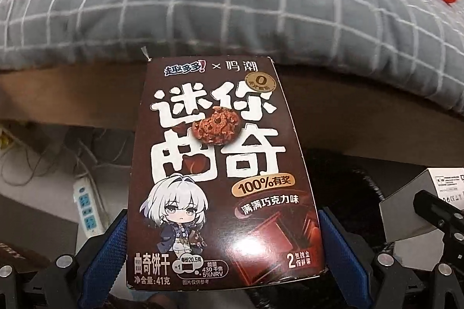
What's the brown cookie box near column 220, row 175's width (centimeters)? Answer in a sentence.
For the brown cookie box near column 220, row 175, the width is 8.9 cm.

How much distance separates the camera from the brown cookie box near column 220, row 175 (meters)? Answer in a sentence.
The range from the camera to the brown cookie box near column 220, row 175 is 0.114 m.

